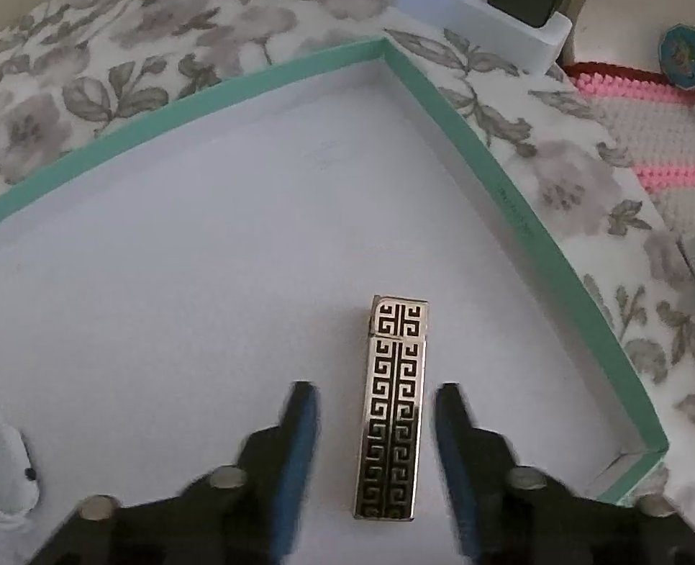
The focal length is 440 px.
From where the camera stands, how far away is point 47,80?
23.3cm

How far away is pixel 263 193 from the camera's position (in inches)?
7.59

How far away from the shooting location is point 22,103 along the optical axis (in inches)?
8.43

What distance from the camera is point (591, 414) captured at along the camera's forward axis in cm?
15.6

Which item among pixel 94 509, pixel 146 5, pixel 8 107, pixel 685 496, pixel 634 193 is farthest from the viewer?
pixel 146 5

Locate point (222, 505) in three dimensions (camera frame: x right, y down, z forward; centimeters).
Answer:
(-2.3, 4.0, 7.0)

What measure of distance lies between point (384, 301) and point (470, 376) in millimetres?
45

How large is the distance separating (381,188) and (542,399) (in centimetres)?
11.3

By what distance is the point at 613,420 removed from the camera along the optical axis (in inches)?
5.95

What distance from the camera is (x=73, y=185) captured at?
182 millimetres

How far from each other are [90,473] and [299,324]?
0.353 feet

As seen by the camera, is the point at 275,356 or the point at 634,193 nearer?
the point at 275,356

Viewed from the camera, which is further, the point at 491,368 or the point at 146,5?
the point at 146,5

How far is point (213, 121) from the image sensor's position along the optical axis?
0.197 metres

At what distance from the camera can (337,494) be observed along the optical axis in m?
0.146

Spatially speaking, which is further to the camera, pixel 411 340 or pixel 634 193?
pixel 634 193

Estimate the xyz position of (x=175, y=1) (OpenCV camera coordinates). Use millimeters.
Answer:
(-130, -206, 262)

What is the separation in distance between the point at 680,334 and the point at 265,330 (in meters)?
0.195

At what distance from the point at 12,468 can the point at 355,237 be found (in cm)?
18.8

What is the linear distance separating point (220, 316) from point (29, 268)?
4.23 inches

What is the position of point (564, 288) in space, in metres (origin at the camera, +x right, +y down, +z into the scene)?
(0.085, 0.002, 0.160)

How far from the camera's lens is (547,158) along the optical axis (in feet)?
0.686

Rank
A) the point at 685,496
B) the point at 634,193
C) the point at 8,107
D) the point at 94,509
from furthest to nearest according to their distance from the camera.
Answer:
the point at 8,107
the point at 634,193
the point at 685,496
the point at 94,509
